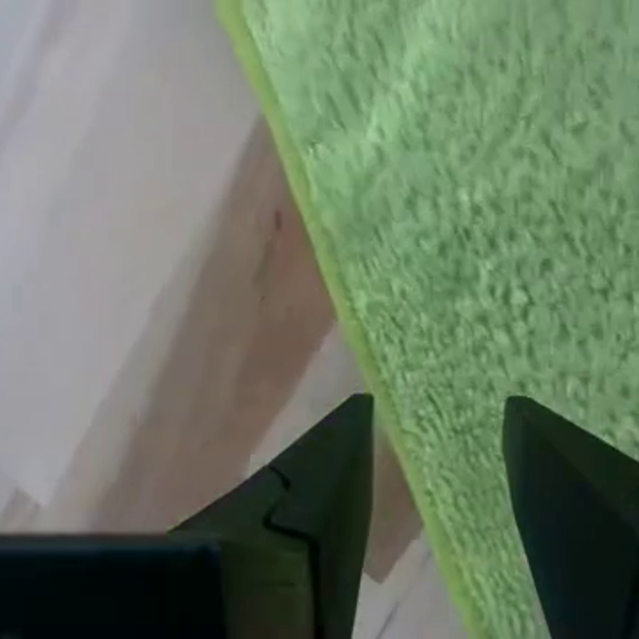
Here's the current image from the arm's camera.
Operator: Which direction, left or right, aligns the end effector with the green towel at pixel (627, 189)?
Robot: Should be right.
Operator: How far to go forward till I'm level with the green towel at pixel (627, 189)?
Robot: That'd be 2.7 cm.
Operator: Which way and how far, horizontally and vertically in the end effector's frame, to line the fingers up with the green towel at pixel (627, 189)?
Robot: Move 3.8 cm right and 4.1 cm up.
